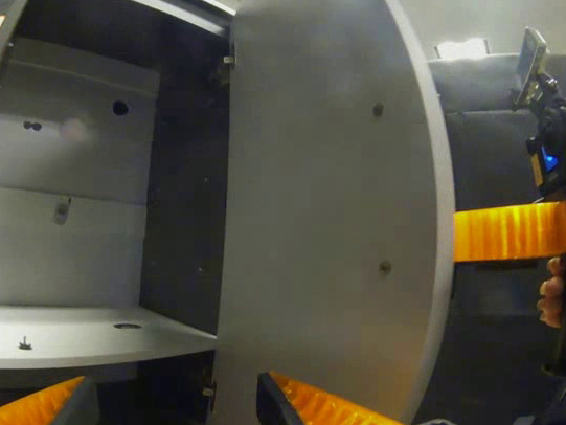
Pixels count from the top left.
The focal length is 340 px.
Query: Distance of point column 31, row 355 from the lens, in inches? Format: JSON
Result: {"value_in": 9.6}
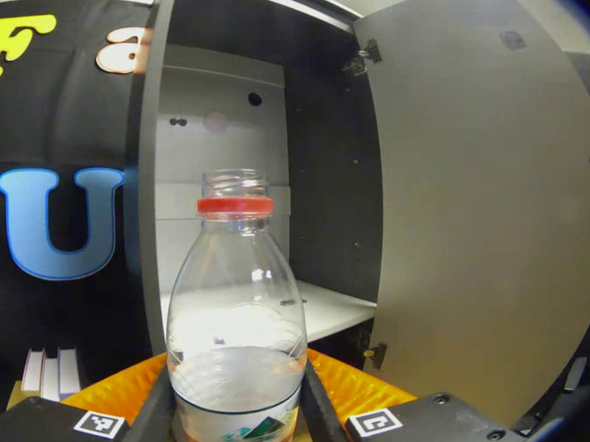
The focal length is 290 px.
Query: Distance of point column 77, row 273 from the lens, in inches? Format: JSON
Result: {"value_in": 20.2}
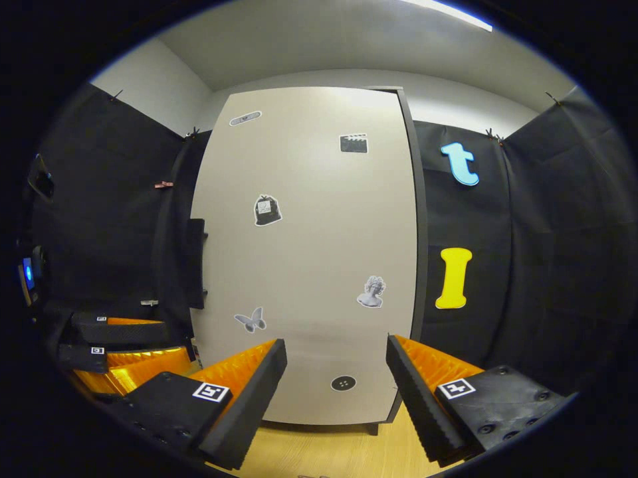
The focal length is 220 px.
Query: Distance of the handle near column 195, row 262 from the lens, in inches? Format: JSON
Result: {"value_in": 11.6}
